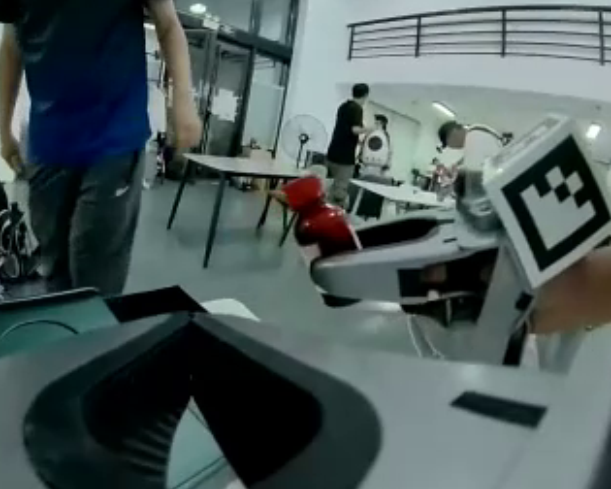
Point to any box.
(x=41, y=317)
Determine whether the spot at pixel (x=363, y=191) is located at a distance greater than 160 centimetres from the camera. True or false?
true
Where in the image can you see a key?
can't see any key
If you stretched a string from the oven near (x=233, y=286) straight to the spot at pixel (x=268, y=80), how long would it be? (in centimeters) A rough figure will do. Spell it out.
not visible
